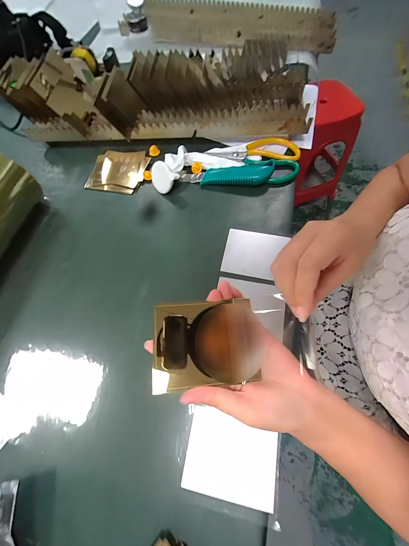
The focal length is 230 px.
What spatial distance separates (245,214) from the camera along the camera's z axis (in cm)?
40.2

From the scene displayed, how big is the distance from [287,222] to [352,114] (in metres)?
0.846

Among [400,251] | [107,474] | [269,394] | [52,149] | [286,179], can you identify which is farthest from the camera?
[52,149]

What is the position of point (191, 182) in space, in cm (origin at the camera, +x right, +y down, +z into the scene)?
(-2.4, -17.0, 43.8)

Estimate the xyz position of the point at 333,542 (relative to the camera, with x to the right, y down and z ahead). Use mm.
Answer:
(419, 874, 755)

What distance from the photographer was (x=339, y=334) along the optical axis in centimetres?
36.6

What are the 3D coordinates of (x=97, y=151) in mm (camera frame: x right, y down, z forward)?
(-226, -256, 489)

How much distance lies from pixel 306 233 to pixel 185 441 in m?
0.280

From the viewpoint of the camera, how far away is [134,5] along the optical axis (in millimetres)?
435

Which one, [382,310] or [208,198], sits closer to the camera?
[382,310]

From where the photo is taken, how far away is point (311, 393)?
0.744ft

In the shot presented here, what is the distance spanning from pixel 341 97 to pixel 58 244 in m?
1.075

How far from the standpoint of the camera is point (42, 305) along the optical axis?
1.174 ft

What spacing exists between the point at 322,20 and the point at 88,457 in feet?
3.404

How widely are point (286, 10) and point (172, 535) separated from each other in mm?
1048

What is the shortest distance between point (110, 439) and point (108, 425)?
1.5cm

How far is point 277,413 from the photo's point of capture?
0.200 metres

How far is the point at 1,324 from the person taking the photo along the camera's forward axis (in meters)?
0.346

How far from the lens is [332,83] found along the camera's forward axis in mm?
853

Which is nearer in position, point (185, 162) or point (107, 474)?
point (107, 474)

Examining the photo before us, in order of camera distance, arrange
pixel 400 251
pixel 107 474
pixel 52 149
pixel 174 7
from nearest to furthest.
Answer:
1. pixel 400 251
2. pixel 107 474
3. pixel 52 149
4. pixel 174 7

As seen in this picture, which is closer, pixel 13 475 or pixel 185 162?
pixel 13 475

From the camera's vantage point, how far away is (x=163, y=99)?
431 mm
